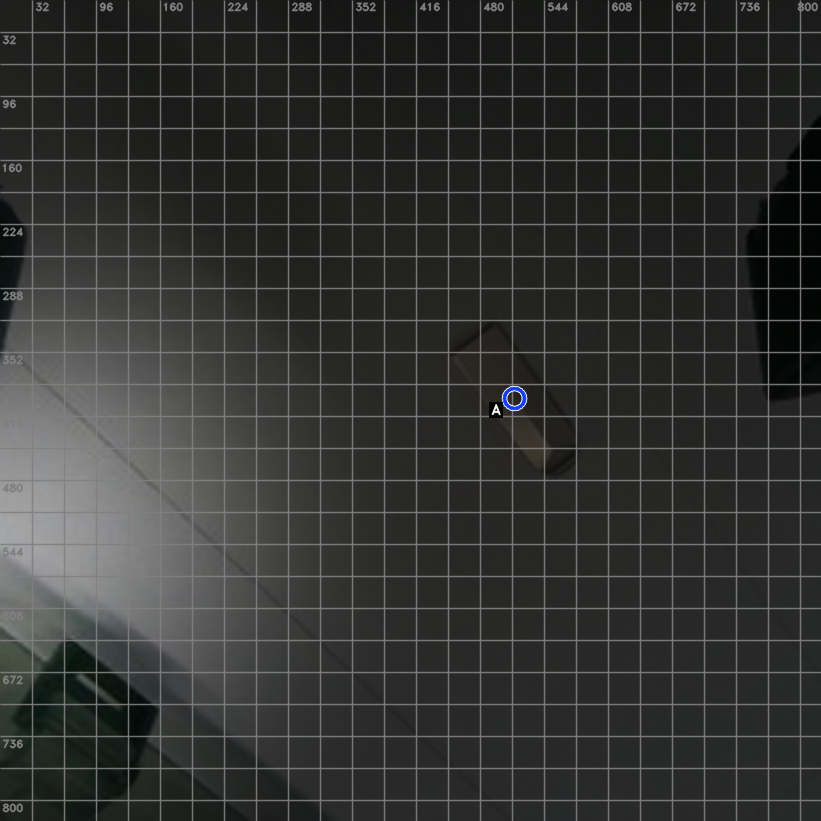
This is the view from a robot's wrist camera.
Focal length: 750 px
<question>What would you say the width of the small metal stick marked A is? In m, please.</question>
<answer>0.013 m</answer>
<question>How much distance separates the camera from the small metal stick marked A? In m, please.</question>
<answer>0.170 m</answer>
